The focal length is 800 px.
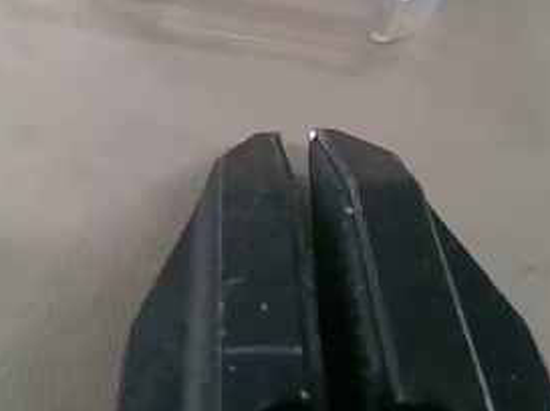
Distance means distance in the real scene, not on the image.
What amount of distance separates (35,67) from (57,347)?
0.044 metres

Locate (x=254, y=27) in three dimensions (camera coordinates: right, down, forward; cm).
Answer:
(-0.3, -2.6, 11.4)

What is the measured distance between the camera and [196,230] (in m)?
0.088

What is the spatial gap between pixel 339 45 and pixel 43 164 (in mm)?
46

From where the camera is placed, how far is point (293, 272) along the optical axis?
2.84 inches

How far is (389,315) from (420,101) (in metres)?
0.071

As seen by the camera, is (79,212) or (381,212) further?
(79,212)

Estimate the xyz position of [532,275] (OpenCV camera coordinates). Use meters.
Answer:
(0.037, 0.010, 0.118)

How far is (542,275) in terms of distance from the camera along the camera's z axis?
0.118m

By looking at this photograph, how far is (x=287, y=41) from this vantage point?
0.114 metres

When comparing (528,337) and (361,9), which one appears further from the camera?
(361,9)

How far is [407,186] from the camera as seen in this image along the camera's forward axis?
0.294 feet

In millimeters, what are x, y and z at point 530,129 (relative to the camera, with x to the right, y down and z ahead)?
(41, -12, 130)

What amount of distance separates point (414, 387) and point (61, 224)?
2.35 inches

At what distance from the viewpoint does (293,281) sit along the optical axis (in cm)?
7.2

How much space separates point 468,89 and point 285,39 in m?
0.036

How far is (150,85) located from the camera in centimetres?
11.3

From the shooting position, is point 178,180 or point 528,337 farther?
point 178,180

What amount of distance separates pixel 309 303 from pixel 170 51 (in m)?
0.051

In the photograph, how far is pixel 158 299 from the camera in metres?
0.084

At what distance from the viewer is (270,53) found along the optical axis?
11.2 cm
